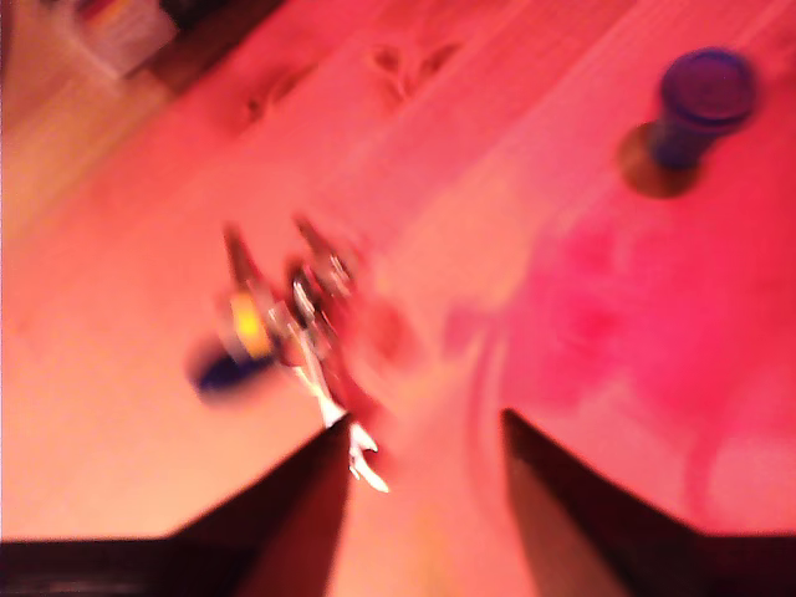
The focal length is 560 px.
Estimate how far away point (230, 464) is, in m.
0.23
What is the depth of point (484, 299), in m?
0.24
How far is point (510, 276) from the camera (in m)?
0.24
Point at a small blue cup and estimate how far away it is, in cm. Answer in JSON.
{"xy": [709, 86], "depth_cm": 21.0}
